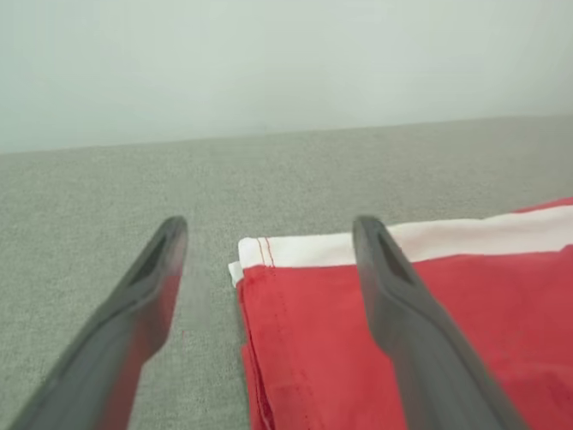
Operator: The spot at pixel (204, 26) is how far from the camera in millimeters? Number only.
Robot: 480
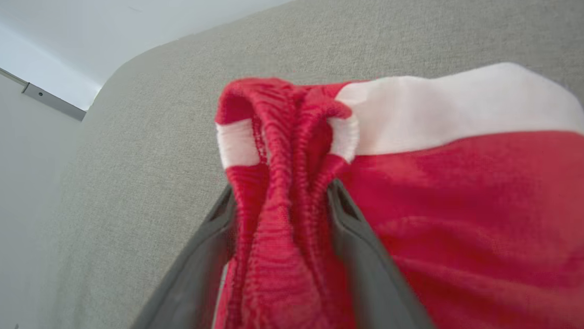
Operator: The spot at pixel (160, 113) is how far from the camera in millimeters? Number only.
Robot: 327
